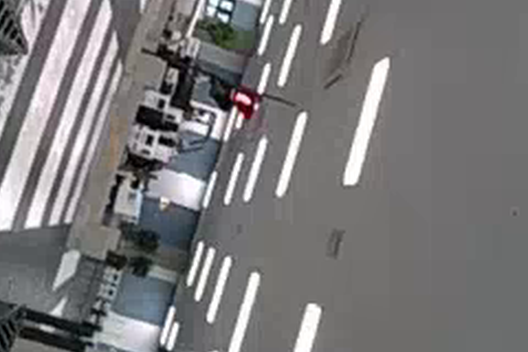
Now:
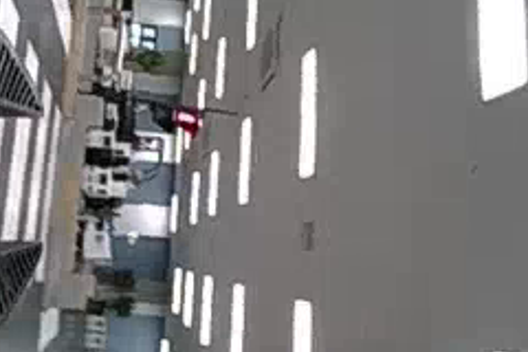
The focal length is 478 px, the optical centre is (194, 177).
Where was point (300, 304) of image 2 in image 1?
[311, 309]
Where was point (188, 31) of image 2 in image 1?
[265, 12]
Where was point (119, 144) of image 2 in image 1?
[172, 109]
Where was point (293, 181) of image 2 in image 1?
[335, 185]
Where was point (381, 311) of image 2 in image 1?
[390, 335]
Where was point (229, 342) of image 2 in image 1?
[234, 325]
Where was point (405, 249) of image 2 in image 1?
[431, 282]
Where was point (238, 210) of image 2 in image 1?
[273, 200]
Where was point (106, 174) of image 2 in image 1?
[153, 136]
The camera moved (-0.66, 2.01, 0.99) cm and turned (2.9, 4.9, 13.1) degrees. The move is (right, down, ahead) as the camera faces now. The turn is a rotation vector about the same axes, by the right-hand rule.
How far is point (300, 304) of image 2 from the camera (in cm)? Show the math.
In image 1: (311, 309)
Lens distortion: small
Without the rotation = (311, 309) rotated by (-2.9, -4.9, -13.1) degrees = (299, 307)
Parallax in y = 307 - 304 = 3 px, too small to triangulate
Depth by eye ≈ 425.0 cm
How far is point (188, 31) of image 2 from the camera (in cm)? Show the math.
In image 1: (265, 12)
Lens distortion: small
Without the rotation = (265, 12) rotated by (-2.9, -4.9, -13.1) degrees = (188, 32)
Parallax in y = 32 - 31 = 1 px, too small to triangulate
Depth by eye ≈ 1112.2 cm
